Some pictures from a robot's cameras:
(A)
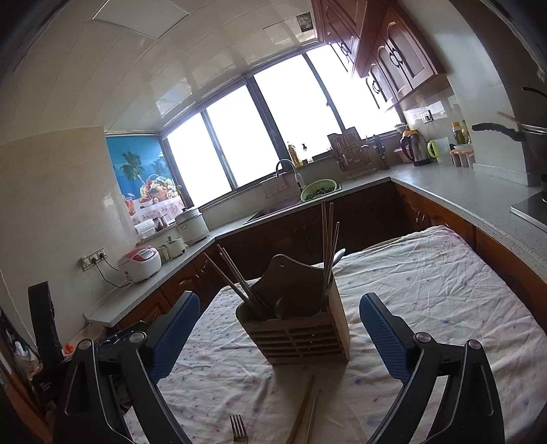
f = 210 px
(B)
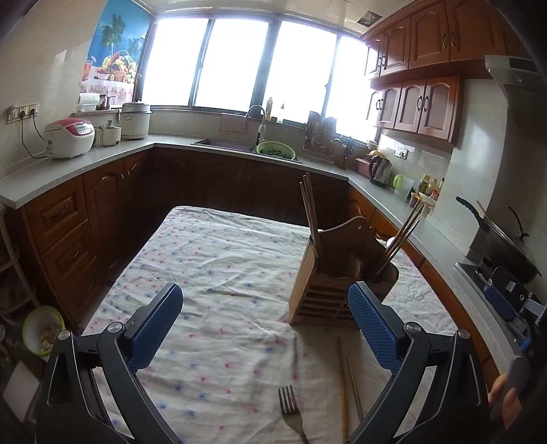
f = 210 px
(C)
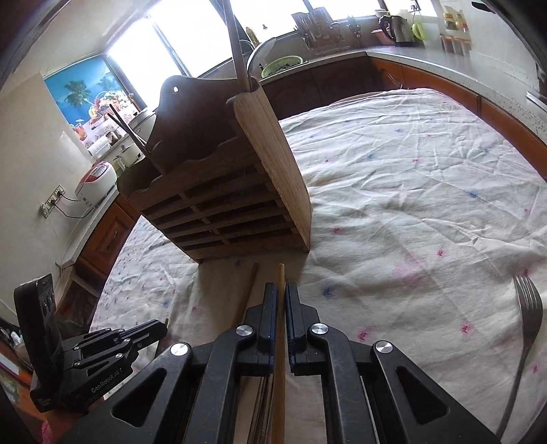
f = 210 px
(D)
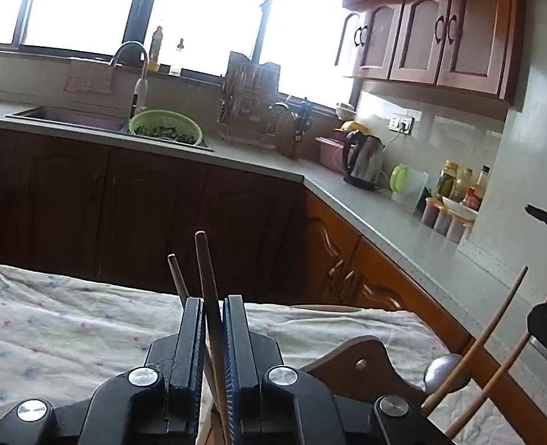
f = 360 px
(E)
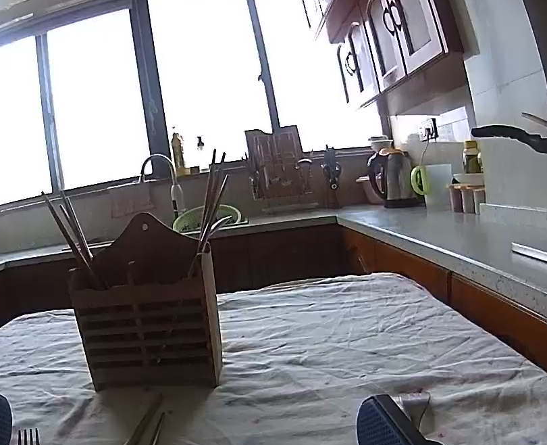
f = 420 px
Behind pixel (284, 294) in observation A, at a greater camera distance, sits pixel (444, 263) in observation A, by 2.5 inches.
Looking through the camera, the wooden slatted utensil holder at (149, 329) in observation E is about 15.7 inches away.
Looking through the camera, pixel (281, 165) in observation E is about 78.2 inches away.
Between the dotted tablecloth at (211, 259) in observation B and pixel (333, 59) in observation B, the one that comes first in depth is the dotted tablecloth at (211, 259) in observation B.
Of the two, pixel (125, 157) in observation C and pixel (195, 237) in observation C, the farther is pixel (125, 157) in observation C.
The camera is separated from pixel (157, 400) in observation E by 14.6 inches.
